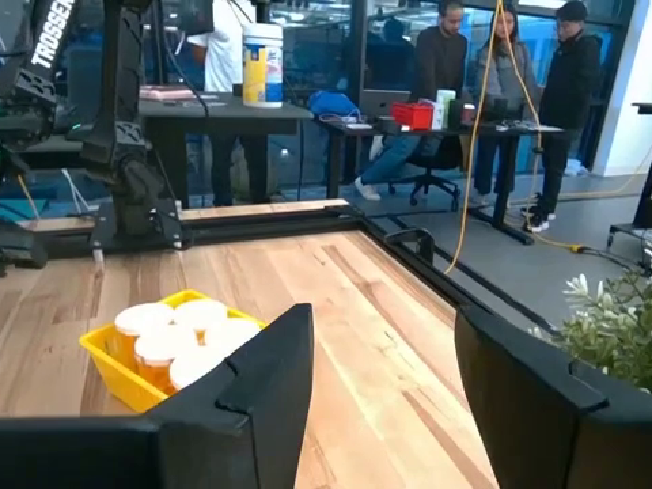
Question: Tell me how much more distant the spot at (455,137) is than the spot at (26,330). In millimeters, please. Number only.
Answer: 2635

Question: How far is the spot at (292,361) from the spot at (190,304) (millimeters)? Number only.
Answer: 342

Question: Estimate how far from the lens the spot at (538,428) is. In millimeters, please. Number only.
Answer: 67

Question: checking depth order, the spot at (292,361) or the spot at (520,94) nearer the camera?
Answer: spot at (292,361)

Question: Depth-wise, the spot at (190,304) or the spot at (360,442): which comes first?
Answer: spot at (360,442)

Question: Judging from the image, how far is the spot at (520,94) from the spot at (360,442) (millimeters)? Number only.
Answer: 3219

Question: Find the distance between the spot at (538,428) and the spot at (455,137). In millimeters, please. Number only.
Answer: 3271

